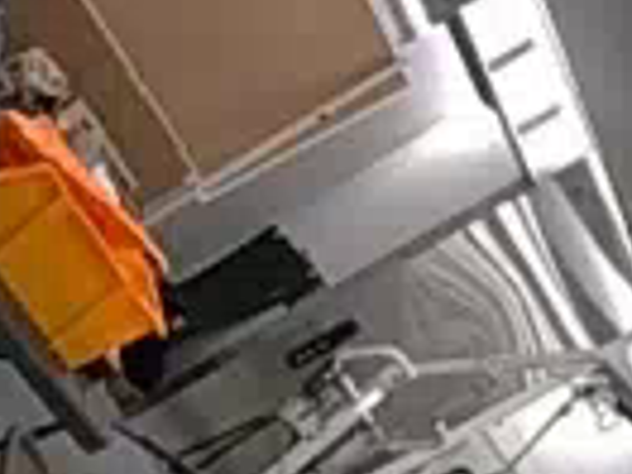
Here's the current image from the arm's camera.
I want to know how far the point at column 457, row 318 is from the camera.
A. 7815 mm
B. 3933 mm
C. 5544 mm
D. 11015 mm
C
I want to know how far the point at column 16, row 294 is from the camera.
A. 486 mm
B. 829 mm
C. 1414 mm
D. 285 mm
C
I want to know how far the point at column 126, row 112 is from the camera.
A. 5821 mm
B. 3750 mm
B
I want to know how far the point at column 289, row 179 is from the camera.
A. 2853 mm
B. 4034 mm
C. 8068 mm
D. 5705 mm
D
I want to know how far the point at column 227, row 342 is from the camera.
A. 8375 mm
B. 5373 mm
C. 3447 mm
B
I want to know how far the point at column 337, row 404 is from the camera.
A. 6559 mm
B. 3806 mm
B
